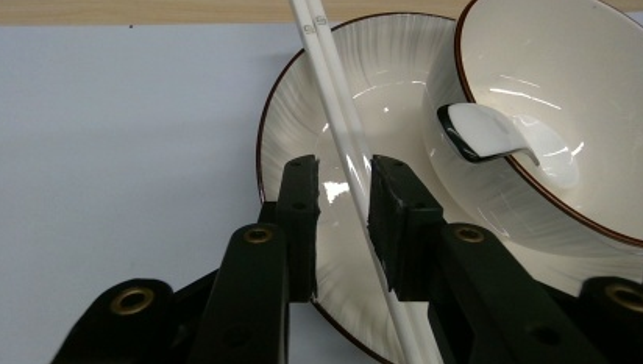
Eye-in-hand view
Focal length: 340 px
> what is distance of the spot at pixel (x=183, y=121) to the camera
~0.172 meters
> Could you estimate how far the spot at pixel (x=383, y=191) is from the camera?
~0.086 meters
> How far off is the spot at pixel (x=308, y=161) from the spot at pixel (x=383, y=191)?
~0.026 meters
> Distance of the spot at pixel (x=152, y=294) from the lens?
~0.061 meters
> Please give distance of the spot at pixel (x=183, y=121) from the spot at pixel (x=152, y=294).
~0.128 meters
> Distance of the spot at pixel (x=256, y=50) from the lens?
~0.198 meters
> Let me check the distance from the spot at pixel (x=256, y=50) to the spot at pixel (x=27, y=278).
~0.153 meters
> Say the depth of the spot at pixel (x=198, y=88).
~0.181 meters
